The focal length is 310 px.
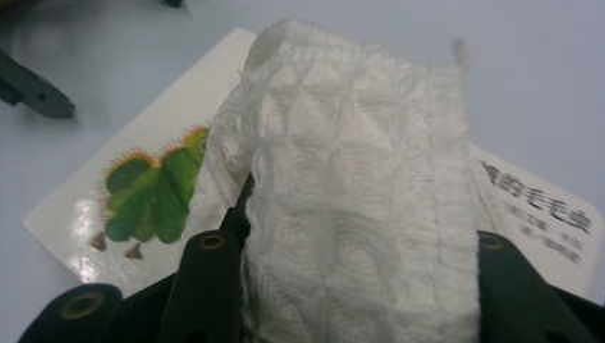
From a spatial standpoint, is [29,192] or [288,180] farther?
[29,192]

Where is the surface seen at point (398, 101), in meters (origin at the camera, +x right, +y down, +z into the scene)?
(0.023, -0.017, 0.076)

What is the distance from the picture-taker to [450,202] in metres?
0.07

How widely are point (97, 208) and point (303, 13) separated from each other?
6.11 inches

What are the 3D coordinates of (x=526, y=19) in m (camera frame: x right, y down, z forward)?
(0.133, -0.091, 0.186)

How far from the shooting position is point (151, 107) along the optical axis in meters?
0.14

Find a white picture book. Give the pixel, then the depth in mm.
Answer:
(98, 208), 119 mm

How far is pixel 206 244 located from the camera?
0.253 feet

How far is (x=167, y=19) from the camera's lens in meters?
0.19

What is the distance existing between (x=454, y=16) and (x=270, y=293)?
197mm

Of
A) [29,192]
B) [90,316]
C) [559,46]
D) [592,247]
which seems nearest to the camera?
[90,316]

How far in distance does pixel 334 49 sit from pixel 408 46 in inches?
4.43

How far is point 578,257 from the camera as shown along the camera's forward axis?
0.11 metres

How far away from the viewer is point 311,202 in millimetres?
68

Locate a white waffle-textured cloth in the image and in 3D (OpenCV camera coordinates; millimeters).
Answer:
[343, 188], at (9, 4, 67)

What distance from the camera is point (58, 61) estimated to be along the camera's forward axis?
179mm

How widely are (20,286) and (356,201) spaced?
14.1 cm

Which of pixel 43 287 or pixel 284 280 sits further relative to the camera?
pixel 43 287

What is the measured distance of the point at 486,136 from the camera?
148 millimetres

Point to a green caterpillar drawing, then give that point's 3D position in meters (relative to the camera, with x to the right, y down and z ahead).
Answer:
(151, 193), at (-0.059, 0.009, 0.121)
